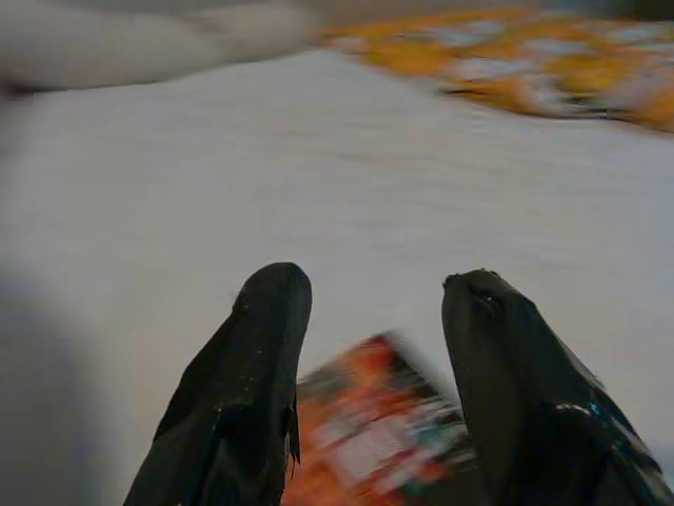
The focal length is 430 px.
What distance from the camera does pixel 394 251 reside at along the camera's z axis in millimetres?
460

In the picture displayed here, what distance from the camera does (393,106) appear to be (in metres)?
0.792

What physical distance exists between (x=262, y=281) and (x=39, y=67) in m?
1.014

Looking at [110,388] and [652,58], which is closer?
[110,388]

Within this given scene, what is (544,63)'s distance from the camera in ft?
2.995

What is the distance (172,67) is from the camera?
2.986 feet

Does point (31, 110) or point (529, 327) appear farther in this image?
point (31, 110)

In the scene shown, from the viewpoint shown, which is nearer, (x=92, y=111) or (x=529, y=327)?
(x=529, y=327)

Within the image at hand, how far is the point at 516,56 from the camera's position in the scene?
37.81 inches

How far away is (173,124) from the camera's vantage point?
75.8 cm

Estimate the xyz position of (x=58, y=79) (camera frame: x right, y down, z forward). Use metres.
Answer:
(-0.561, -0.357, 0.855)

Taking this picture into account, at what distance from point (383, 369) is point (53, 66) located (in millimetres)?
911

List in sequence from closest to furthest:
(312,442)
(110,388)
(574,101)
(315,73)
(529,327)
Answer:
(529,327), (312,442), (110,388), (574,101), (315,73)

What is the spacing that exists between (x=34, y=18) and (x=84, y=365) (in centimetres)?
80.6

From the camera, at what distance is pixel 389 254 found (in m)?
0.456

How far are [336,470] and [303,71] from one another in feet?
2.769

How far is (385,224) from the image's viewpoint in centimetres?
49.8

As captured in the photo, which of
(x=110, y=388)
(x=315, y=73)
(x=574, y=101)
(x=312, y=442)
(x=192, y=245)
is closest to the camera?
(x=312, y=442)

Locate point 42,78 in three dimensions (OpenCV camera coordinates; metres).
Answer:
(-0.587, -0.356, 0.849)

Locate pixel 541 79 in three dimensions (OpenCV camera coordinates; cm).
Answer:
(37.3, -33.2, 79.9)

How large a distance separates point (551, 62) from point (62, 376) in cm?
101.9

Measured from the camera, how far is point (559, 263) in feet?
1.455

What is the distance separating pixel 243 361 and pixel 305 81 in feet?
2.927
